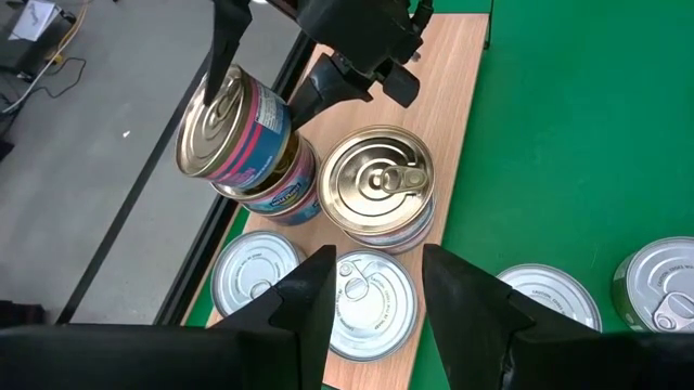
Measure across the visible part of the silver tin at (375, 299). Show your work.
Physical span ≈ 8.1 cm
Edges: (370, 361), (380, 252)
Span in the image = √((380 - 370)² + (361 - 252)²) = 109 px
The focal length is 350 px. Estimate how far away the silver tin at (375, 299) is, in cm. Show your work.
Depth = focal length · physical span / span in the image = 350 · 8.1 / 109 = 26.0 cm
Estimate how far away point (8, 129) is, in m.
2.392
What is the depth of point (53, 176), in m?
2.076
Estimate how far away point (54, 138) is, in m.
2.209
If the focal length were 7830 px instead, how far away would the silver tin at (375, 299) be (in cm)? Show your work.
Depth = focal length · physical span / span in the image = 7830 · 8.1 / 109 = 581.9 cm
